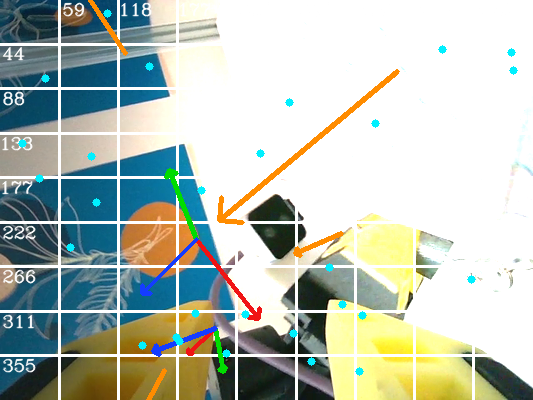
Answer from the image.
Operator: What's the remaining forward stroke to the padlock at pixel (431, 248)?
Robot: About 0.076 meters.
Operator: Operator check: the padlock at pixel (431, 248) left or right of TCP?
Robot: Right.
